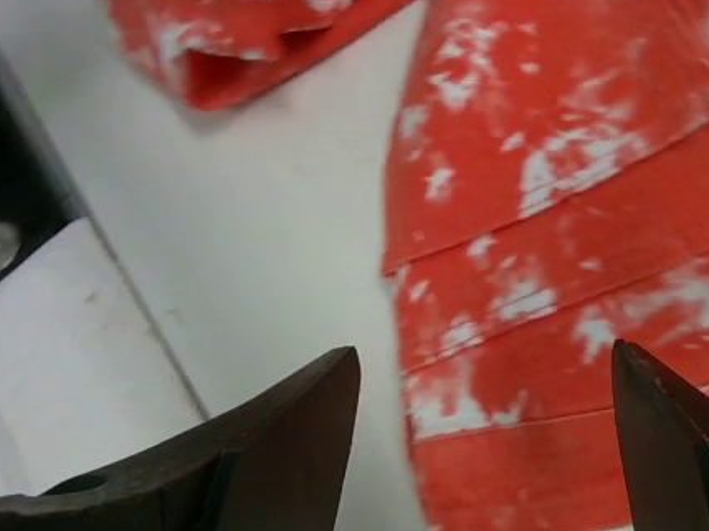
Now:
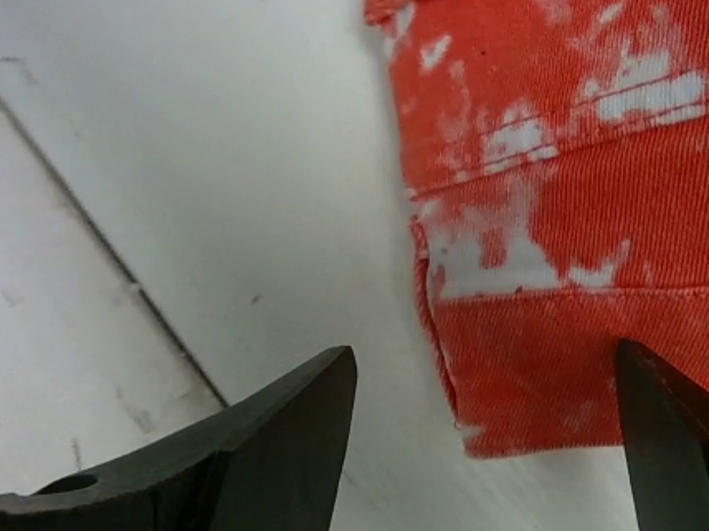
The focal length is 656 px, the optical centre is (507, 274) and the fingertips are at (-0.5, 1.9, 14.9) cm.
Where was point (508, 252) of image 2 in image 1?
[457, 406]
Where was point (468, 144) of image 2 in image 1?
[434, 340]
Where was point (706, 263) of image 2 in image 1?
[568, 401]
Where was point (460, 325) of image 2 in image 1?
[429, 456]
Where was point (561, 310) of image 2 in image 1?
[488, 441]
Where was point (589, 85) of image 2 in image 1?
[497, 300]
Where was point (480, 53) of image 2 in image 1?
[442, 288]
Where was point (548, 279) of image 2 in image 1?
[480, 421]
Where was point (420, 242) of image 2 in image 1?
[407, 404]
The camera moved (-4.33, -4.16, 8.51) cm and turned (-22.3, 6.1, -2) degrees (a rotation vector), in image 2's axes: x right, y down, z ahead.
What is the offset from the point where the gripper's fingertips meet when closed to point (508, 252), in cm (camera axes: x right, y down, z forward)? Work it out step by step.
Match in image 1: (457, 406)
Lens distortion: small
With the camera's turn undone = (457, 406) rotated by (22.3, -6.1, 2) degrees = (385, 144)
Parallax in x = 385 − 508 = -123 px
Pixels from centre = 385 − 507 = -122 px
Depth = (focal length × move right − pixels from centre × move ahead) ÷ parallax = (656 × (-4.33) − (-122) × 8.51) ÷ (-123) = (-2840.48 − (-1038.22)) ÷ (-123) = -1802.26 ÷ (-123) = 14.7 cm
Right of the camera = (x − centre x) × depth ÷ focal length = (508 − 507) × 14.7 ÷ 656 = 0.0 cm
Down from the camera = (y − centre y) × depth ÷ focal length = (252 − 274) × 14.7 ÷ 656 = -0.5 cm
Offset = (right, down, depth) − fingertips = (0.0, -0.5, 14.7) − (-0.5, 1.9, 14.9) = (0.5, -2.4, -0.2) cm
Would the fingertips close on that exact spot? no
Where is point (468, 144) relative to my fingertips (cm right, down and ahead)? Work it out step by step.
Match in image 1: (434, 340)
Lens distortion: small
With the camera's turn undone = (434, 340) rotated by (22.3, -6.1, 2) degrees = (359, 73)
Parallax in x = 359 − 468 = -109 px
Pixels from centre = 359 − 507 = -148 px
Depth = (focal length × move right − pixels from centre × move ahead) ÷ parallax = (656 × (-4.33) − (-148) × 8.51) ÷ (-109) = (-2840.48 − (-1259.48)) ÷ (-109) = -1581 ÷ (-109) = 14.5 cm
Right of the camera = (x − centre x) × depth ÷ focal length = (468 − 507) × 14.5 ÷ 656 = -0.9 cm
Down from the camera = (y − centre y) × depth ÷ focal length = (144 − 274) × 14.5 ÷ 656 = -2.9 cm
Offset = (right, down, depth) − fingertips = (-0.9, -2.9, 14.5) − (-0.5, 1.9, 14.9) = (-0.4, -4.8, -0.4) cm
Would the fingertips close on that exact spot? no
